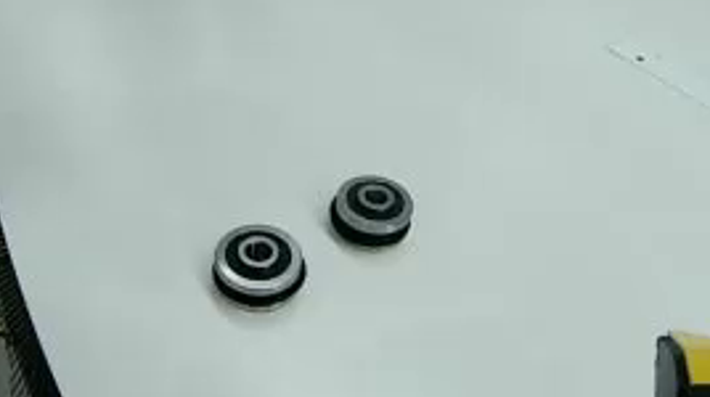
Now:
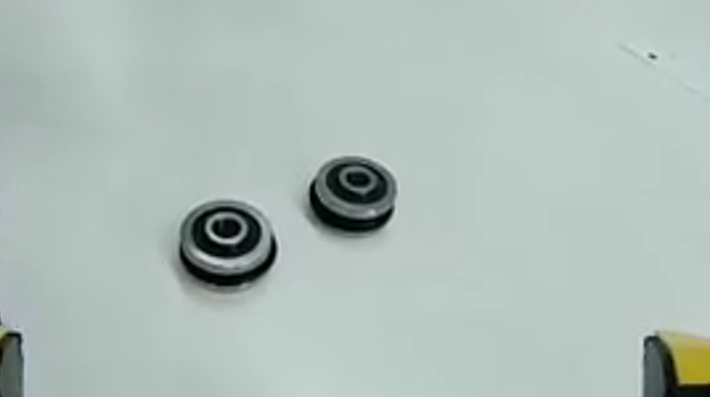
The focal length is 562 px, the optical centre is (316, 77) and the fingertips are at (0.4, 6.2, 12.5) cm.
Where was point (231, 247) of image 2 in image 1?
[264, 269]
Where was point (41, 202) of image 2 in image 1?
[69, 233]
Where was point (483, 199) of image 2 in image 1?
[492, 210]
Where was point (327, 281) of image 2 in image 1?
[353, 299]
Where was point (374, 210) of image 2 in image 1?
[393, 225]
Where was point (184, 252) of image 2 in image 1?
[218, 276]
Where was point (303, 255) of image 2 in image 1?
[329, 273]
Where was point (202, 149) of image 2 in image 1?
[221, 174]
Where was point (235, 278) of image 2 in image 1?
[268, 299]
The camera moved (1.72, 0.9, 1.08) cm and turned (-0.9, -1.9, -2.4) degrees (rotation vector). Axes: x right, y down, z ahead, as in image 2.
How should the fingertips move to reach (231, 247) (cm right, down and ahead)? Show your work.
Match in image 1: (264, 269)
Lens distortion: small
With the camera's turn undone = (264, 269) rotated by (0.9, 1.9, 2.4) degrees = (275, 257)
Disparity in x = 275 − 231 = 44 px
Pixels from centre = 275 − 316 = -41 px
Depth = (focal length × move right − pixels from centre × move ahead) ÷ disparity = (562 × 1.72 − (-41) × 1.08) ÷ 44 = (966.64 − (-44.28)) ÷ 44 = 1010.92 ÷ 44 = 23.0 cm
Right of the camera ≈ -3.6 cm
Down from the camera ≈ 7.2 cm
Offset = (right, down, depth) − fingertips = (-3.6, 7.2, 23.0) − (0.4, 6.2, 12.5) = (-4.0, 1.0, 10.5) cm
Is that point where the fingertips would close? no
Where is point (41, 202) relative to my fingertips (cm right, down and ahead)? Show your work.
Match in image 1: (69, 233)
Lens distortion: too large to triangulate
Estimated depth ≈ 26.1 cm
Right of the camera ≈ -14.3 cm
Down from the camera ≈ 6.5 cm
Offset = (right, down, depth) − fingertips = (-14.3, 6.5, 26.1) − (0.4, 6.2, 12.5) = (-14.7, 0.3, 13.6) cm
Is that point where the fingertips would close? no
